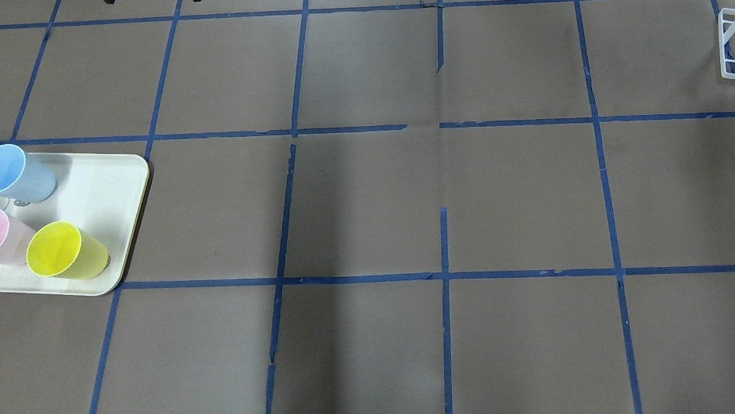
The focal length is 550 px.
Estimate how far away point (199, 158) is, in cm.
88.2
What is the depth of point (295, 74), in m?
0.942
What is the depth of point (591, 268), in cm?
77.7
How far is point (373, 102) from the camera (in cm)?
90.7
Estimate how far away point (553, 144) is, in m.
0.861
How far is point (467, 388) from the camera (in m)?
0.719
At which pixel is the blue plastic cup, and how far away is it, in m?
(8, 171), 0.852 m
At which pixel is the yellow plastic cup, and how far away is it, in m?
(58, 248), 0.792 m
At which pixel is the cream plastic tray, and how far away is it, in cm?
(101, 194), 86.4 cm
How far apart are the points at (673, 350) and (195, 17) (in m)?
0.943
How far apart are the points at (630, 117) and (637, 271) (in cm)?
24.5
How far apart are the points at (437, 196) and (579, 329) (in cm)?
27.2
